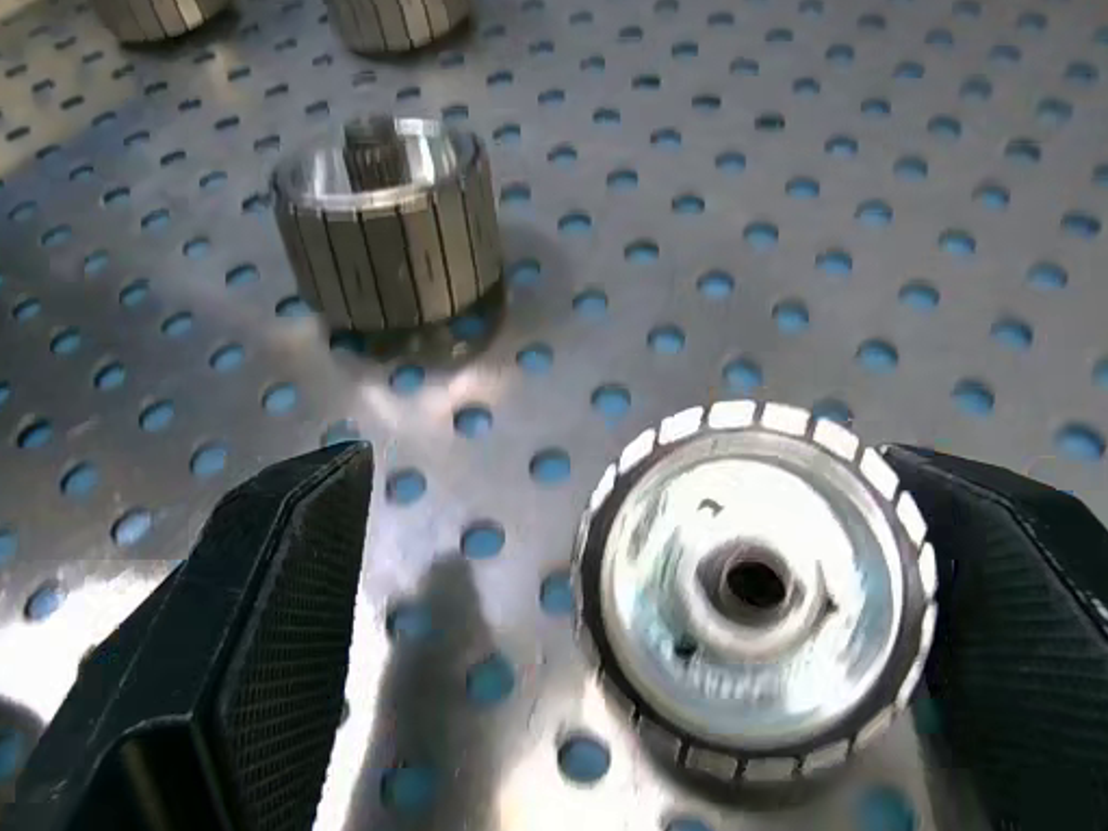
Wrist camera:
If this photo were flipped top-to-bottom, on which side of centre would the ribbed silver-grey metal roller be: right or left? Return JSON. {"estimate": "left"}
Which half of a mirrored copy of this photo contains the ribbed silver-grey metal roller, right or left? Return JSON. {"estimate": "right"}
